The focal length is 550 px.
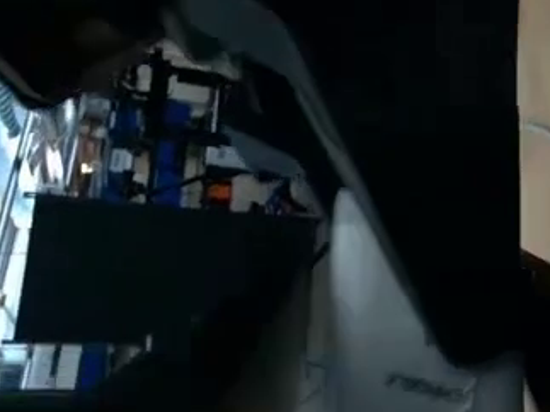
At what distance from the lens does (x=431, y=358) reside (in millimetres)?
87

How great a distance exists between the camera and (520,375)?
0.274 feet

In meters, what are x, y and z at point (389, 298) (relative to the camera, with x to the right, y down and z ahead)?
(0.019, 0.015, 0.091)

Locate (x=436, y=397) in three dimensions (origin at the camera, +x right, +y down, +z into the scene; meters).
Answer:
(0.026, 0.030, 0.086)

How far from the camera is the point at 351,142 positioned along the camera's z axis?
0.279 feet

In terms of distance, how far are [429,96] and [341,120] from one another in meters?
0.014

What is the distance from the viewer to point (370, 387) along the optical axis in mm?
90

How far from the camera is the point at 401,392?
8.8 centimetres

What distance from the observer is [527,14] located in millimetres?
308

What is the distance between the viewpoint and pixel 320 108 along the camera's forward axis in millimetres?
88

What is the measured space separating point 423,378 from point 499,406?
12 millimetres

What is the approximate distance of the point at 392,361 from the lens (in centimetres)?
8.9

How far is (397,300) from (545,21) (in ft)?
0.878

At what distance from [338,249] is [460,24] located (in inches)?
1.74

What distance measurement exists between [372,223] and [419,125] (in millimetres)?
17

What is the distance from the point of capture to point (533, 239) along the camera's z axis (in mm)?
281

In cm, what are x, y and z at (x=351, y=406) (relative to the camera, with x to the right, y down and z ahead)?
(1.3, 3.2, 9.1)
